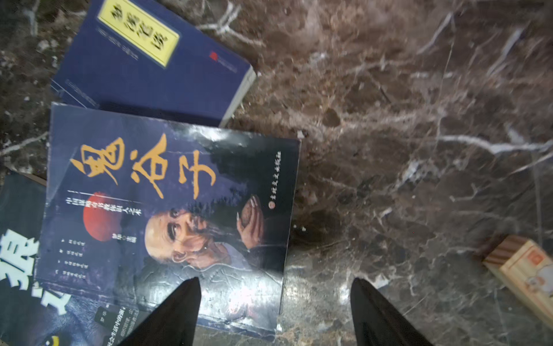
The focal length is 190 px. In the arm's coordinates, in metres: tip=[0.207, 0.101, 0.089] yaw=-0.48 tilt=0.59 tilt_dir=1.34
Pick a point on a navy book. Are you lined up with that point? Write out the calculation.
Navy book: pixel (143, 65)
Going straight down, the gripper lands at: (283, 258)
Offset right in the picture ~ -0.135 m
Offset up in the picture ~ 0.162 m
Picture right, in the arm's axes = (cos(yaw), sin(yaw)) = (cos(-0.48), sin(-0.48)) = (0.887, -0.462)
Picture up, in the arm's axes = (-sin(yaw), cos(yaw)) = (0.462, 0.887)
Move = offset right * picture right + offset up * picture up = -0.135 * (0.887, -0.462) + 0.162 * (0.462, 0.887) = (-0.045, 0.206) m
New position = tip + move = (0.207, 0.101) + (-0.045, 0.206) = (0.162, 0.307) m
Length of the move = sqrt((-0.045)**2 + 0.206**2) = 0.211 m
Lined up (within 0.02 m)? 0.211 >= 0.02, so no
